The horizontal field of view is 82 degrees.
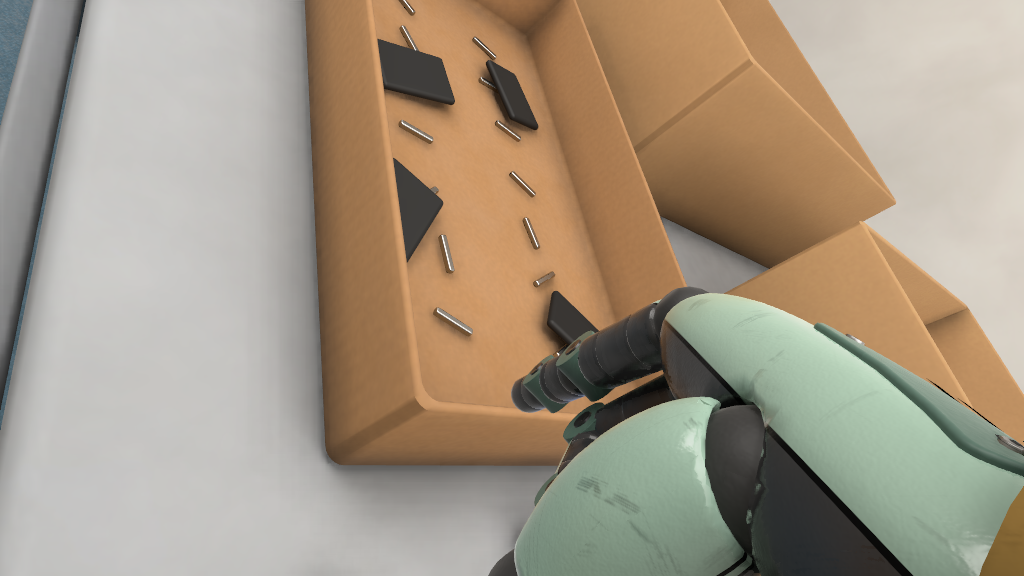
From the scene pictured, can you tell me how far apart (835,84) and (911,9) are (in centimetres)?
24.4

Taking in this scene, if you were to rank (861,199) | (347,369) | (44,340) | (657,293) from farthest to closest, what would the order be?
(861,199), (657,293), (347,369), (44,340)

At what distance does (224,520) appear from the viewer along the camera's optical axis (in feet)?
0.90

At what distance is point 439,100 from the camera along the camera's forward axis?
0.55m

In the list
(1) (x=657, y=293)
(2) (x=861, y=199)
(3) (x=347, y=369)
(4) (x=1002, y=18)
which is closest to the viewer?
(3) (x=347, y=369)

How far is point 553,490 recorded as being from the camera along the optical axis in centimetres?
8.5

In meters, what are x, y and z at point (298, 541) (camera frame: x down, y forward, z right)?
(0.125, 0.292, -0.105)

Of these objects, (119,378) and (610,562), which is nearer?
(610,562)

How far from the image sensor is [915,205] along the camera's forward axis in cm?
149.4

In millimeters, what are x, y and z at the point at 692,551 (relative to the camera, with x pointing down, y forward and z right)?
(32, 71, 22)

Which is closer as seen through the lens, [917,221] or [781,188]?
[781,188]

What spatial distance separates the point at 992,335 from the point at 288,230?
5.127 ft

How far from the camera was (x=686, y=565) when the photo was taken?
7.2cm

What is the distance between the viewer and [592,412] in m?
0.15

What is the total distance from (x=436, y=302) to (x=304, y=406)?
0.13 metres

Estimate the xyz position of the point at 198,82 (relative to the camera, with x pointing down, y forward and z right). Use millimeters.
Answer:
(-135, 388, -205)

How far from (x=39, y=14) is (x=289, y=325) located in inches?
10.37

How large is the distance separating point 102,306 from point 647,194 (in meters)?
0.46

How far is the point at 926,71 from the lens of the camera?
1534 mm

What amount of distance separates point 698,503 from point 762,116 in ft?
2.30

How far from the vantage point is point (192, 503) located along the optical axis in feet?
0.88

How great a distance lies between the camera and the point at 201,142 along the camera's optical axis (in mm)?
367

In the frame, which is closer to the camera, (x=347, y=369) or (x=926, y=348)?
(x=347, y=369)
